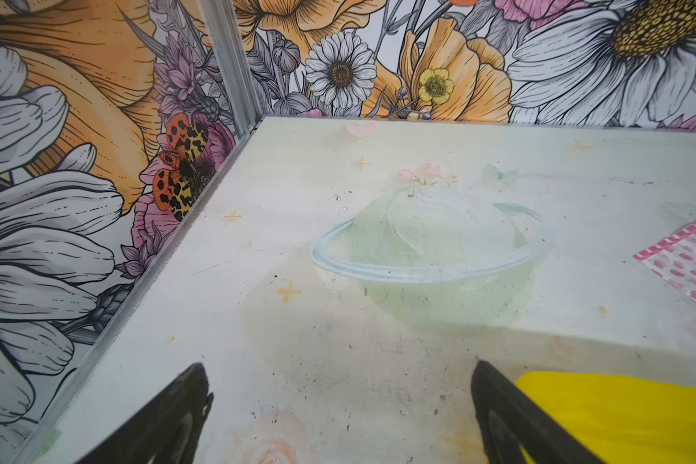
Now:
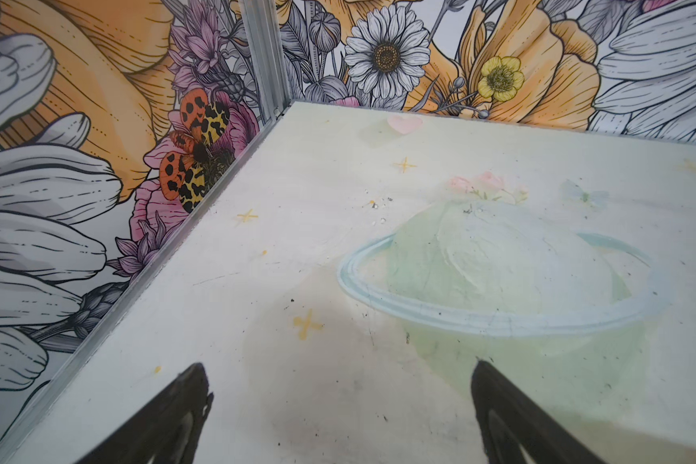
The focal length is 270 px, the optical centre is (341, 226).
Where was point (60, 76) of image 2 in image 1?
[72, 115]
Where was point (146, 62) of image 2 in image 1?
[136, 96]
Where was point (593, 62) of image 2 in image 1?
[503, 69]
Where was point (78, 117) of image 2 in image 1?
[87, 147]
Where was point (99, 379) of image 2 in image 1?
[125, 350]
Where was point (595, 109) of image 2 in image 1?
[512, 105]
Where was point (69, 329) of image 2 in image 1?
[89, 324]
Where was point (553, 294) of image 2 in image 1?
[472, 249]
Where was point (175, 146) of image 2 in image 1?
[164, 164]
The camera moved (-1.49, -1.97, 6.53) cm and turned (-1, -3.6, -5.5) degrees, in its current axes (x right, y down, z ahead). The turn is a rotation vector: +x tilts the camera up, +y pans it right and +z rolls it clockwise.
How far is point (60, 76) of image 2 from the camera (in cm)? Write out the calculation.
In image 1: (72, 115)
Lens distortion: small, but non-square pixels can throw off triangulation
Estimated depth ≈ 20.9 cm
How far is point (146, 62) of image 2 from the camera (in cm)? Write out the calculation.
In image 1: (136, 96)
Lens distortion: small, but non-square pixels can throw off triangulation
Estimated depth ≈ 27.2 cm
